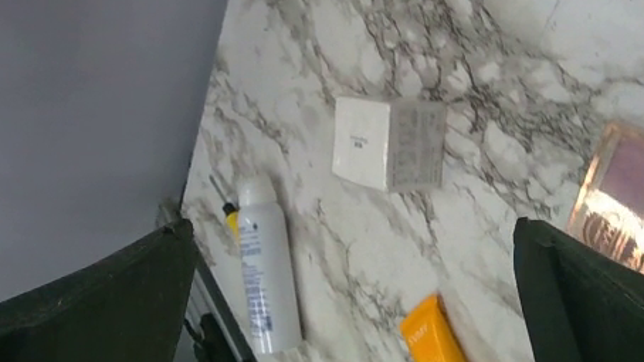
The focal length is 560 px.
Input: Distance from the end of the fingers to the white cube seen at (389, 141), please.
Output: 18.7 centimeters
